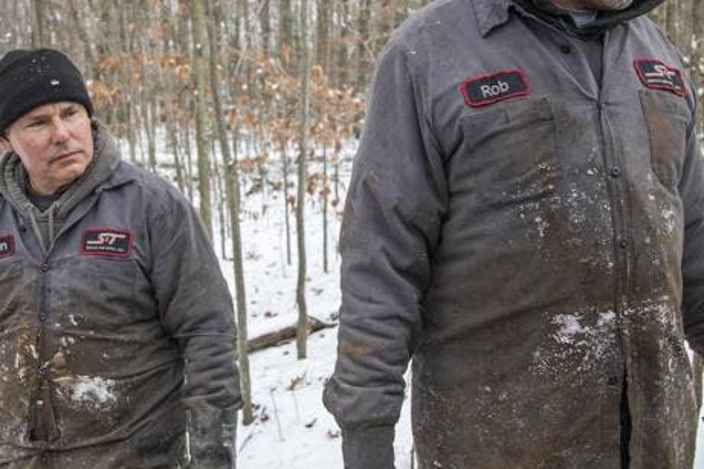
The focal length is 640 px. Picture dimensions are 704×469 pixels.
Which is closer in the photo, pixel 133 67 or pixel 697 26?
pixel 697 26

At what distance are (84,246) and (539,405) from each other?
4.42ft

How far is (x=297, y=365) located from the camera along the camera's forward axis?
570 cm

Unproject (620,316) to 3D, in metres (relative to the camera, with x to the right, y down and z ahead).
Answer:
(0.59, 0.18, 1.46)

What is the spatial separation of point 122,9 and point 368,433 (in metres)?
7.00

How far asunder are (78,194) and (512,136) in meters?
1.32

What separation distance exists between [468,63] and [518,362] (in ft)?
2.21

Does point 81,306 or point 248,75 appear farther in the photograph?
point 248,75

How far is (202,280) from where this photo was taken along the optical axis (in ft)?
6.58

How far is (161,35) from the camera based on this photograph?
217 inches

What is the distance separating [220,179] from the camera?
1081 centimetres

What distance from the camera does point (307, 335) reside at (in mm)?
6081

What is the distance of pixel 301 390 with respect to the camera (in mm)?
5261

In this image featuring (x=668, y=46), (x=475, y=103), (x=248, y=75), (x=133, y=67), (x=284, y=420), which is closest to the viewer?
(x=475, y=103)

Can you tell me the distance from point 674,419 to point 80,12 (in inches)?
562

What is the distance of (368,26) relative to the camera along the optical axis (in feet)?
57.5

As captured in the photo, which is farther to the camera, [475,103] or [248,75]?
[248,75]

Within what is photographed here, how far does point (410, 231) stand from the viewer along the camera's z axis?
1.44 m

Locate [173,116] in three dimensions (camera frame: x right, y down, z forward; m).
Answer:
(-2.13, -1.40, 7.34)

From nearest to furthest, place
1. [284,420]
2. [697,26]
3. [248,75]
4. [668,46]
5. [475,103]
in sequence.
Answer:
[475,103] < [668,46] < [697,26] < [284,420] < [248,75]

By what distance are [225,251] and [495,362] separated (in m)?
7.56

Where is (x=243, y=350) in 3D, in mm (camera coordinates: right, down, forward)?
(-722, 753, 4260)

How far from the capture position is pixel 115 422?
1.98 metres
